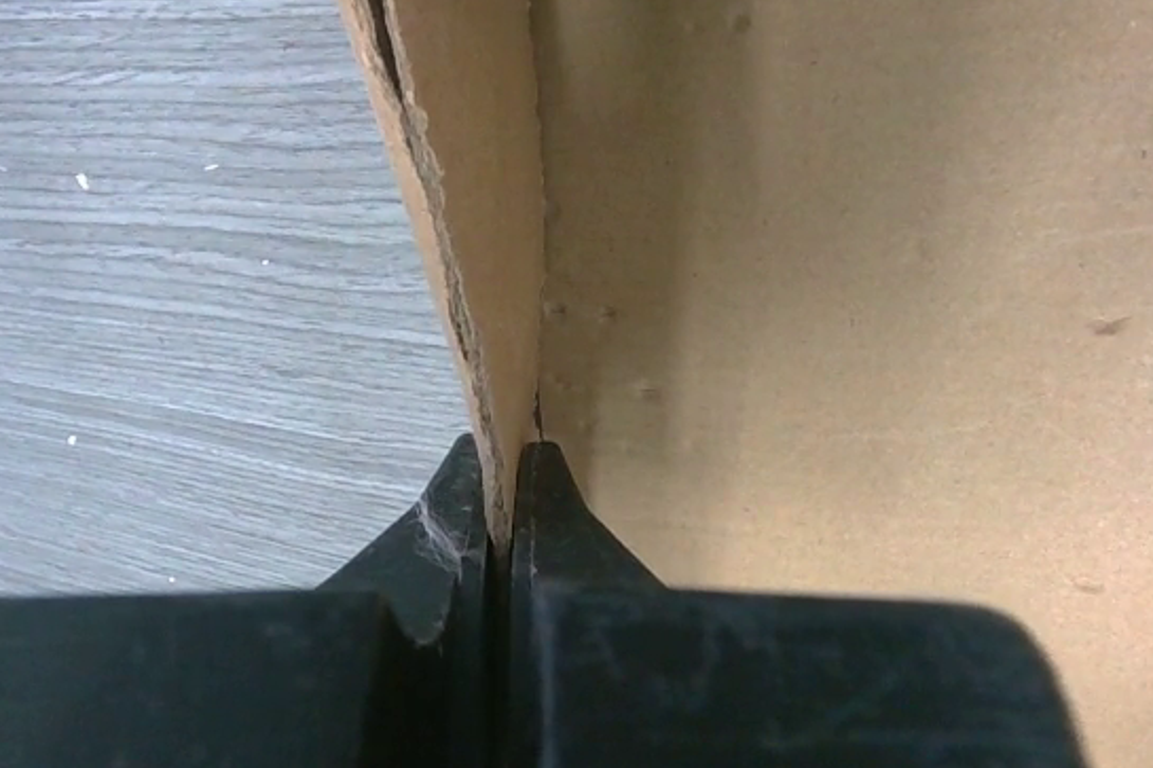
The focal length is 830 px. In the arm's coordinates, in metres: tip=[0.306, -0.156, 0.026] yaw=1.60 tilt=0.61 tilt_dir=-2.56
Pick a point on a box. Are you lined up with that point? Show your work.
Box: at (783, 151)
Going straight down, the gripper lands at: (519, 418)
Offset right in the image ~ 0.043 m
Offset up in the image ~ 0.054 m
Image right, in the arm's axes = (cos(yaw), sin(yaw)) = (cos(1.60), sin(1.60)) = (-0.029, 1.000)
Image up, in the arm's axes = (-sin(yaw), cos(yaw)) = (-1.000, -0.029)
Move = offset right * image right + offset up * image up = 0.043 * (-0.029, 1.000) + 0.054 * (-1.000, -0.029) = (-0.055, 0.041) m
Goal = tip + move = (0.306, -0.156) + (-0.055, 0.041) = (0.251, -0.115) m
Distance to move = sqrt((-0.055)**2 + 0.041**2) = 0.069 m
Lined up (within 0.02 m)? 0.069 >= 0.02, so no
